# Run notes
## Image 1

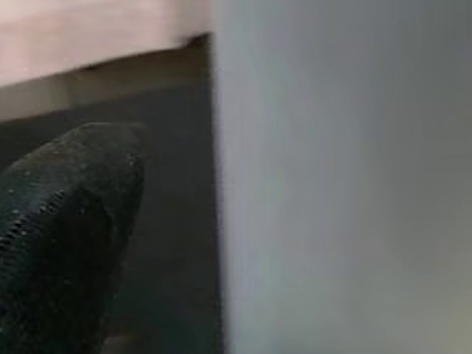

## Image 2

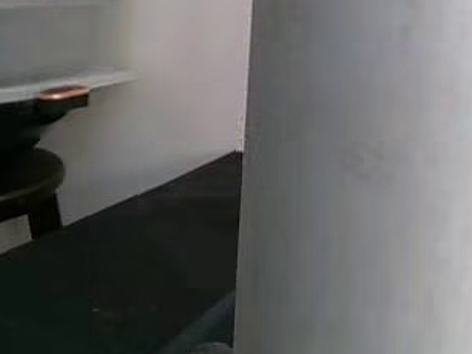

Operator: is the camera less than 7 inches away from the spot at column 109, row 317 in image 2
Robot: no
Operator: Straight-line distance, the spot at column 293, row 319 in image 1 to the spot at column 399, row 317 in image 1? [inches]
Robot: The estimated distance from the spot at column 399, row 317 in image 1 to the spot at column 293, row 319 in image 1 is 0.4 inches.
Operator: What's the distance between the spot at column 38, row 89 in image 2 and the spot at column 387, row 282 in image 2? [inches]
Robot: In the real scene, the spot at column 38, row 89 in image 2 and the spot at column 387, row 282 in image 2 are separated by 28.4 inches, point to point.
